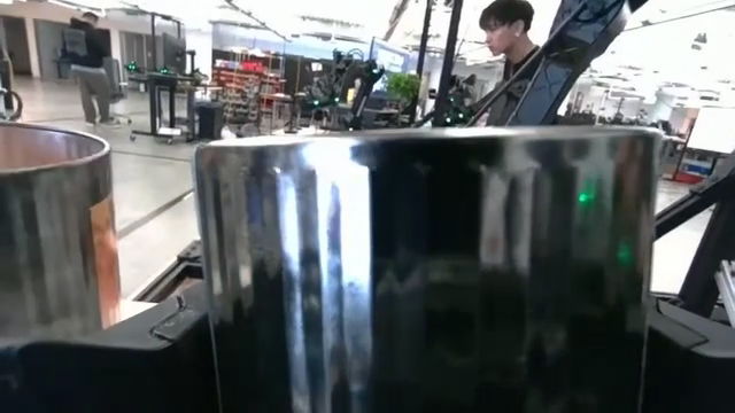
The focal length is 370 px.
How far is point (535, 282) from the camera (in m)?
0.052
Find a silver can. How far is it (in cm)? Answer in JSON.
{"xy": [427, 256], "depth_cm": 5.1}
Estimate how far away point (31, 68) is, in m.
4.206
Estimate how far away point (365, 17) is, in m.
4.149
